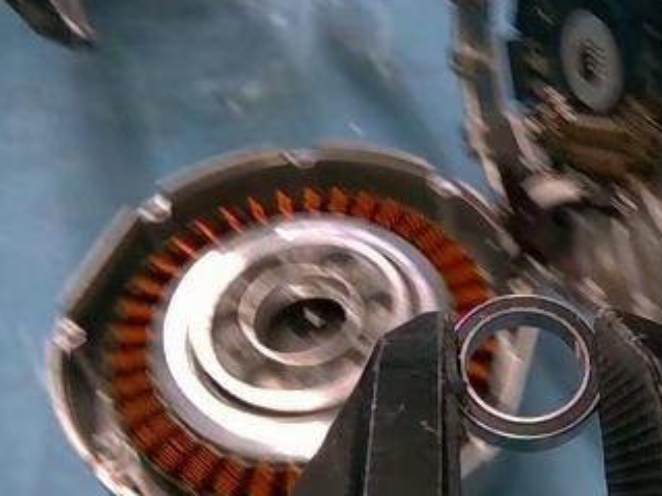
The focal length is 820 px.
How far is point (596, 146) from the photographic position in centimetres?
13.9

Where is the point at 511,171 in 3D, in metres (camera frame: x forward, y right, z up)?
(0.163, 0.036, 0.015)

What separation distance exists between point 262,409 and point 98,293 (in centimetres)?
4.3

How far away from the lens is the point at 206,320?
0.17m

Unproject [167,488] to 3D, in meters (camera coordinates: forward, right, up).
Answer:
(0.151, -0.029, -0.043)

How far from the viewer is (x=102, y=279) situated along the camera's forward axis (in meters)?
0.17

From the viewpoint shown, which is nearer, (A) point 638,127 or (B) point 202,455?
(A) point 638,127

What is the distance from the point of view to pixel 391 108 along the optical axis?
255 mm

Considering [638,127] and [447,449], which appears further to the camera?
[638,127]

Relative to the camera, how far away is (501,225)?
0.17m

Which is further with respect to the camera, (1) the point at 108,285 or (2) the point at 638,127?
(1) the point at 108,285

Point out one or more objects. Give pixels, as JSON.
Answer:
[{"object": "small metal ring", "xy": [528, 366]}]

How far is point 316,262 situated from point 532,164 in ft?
0.16

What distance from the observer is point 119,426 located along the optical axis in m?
0.16

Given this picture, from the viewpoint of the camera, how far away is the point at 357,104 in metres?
0.26

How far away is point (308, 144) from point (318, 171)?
55 mm

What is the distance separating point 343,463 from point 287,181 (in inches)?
4.94

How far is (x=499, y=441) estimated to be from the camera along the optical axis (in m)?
0.10
